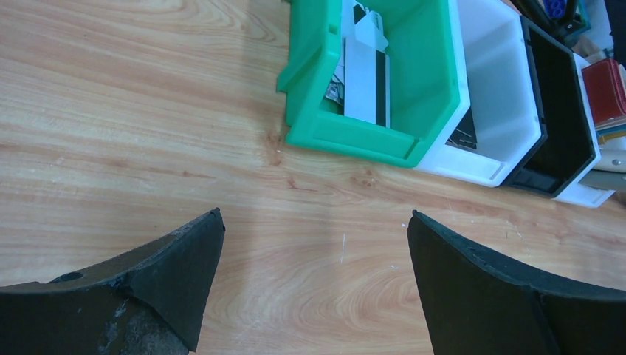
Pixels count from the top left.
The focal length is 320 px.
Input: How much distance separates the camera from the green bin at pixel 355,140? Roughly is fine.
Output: 24 cm
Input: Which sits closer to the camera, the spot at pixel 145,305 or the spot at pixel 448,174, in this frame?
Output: The spot at pixel 145,305
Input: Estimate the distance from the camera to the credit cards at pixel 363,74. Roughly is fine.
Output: 28 cm
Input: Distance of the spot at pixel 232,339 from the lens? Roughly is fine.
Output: 20 cm
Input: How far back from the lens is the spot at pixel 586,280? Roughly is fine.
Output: 45 cm
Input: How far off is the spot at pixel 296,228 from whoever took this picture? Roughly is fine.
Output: 24 cm
